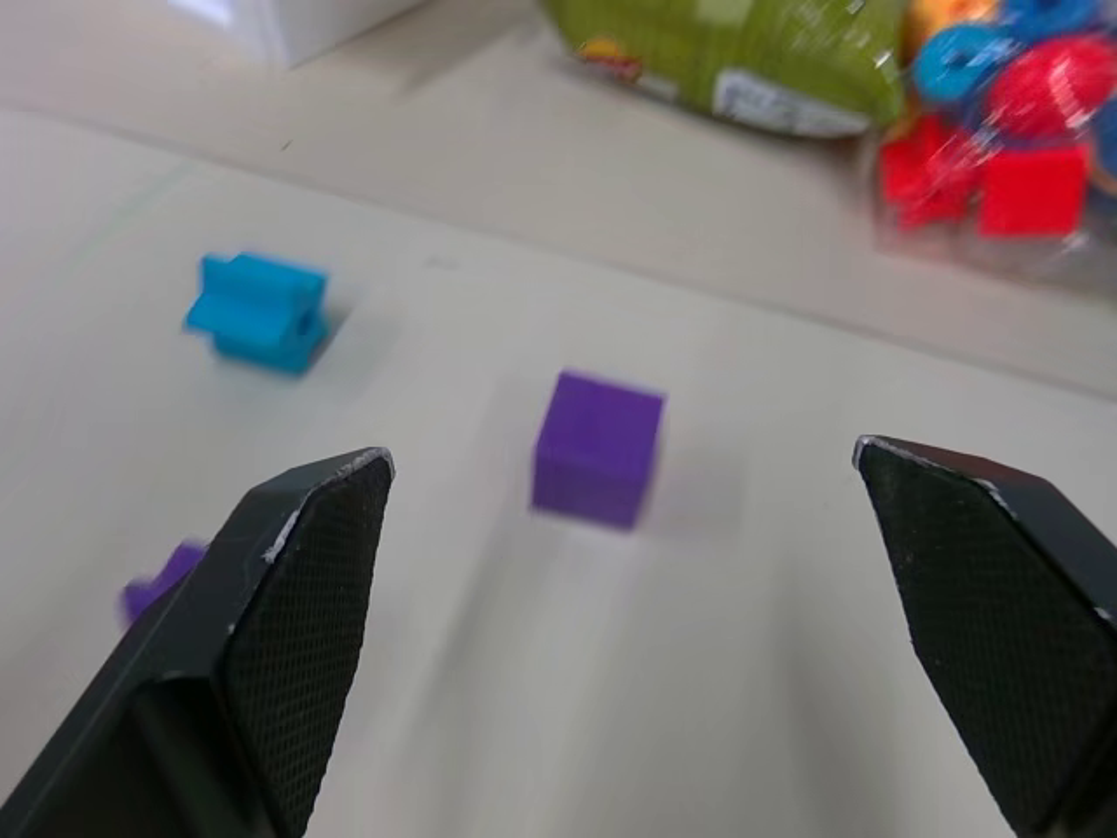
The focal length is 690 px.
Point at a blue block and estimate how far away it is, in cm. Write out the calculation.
Pixel: (257, 306)
Edges: (247, 360), (274, 261)
Size in the image = sqrt((274 - 247)**2 + (360 - 261)**2) = 103 px
Actual size ~ 3.1 cm
Depth = focal length * actual size / size in the image = 690 * 3.1 / 103 = 20.8 cm
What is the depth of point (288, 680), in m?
0.07
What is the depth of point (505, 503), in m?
0.18
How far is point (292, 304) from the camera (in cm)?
20.1
